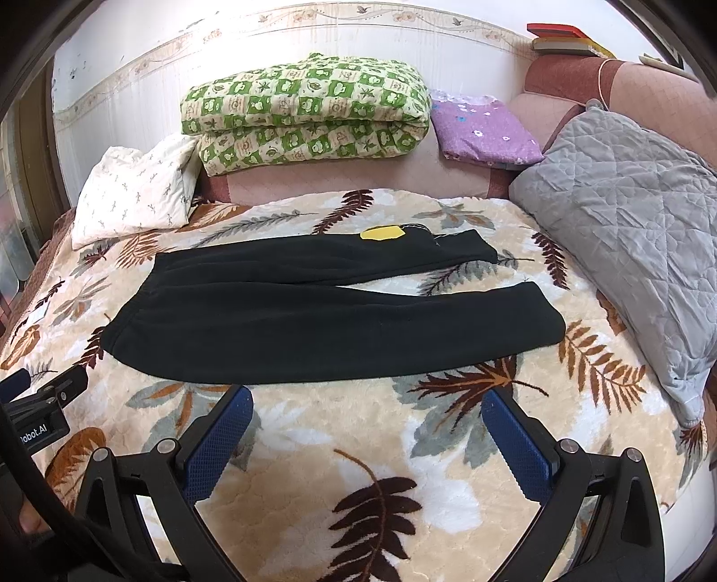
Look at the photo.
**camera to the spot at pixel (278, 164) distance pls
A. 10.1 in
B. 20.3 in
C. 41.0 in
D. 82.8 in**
B

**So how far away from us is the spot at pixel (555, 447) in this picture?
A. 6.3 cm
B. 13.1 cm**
A

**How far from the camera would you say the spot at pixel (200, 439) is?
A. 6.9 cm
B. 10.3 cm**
A

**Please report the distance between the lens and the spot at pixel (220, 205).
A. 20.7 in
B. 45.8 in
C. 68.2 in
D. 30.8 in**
A

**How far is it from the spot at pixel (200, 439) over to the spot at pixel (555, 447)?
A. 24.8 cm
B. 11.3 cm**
B

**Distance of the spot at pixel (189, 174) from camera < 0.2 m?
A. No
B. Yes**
A

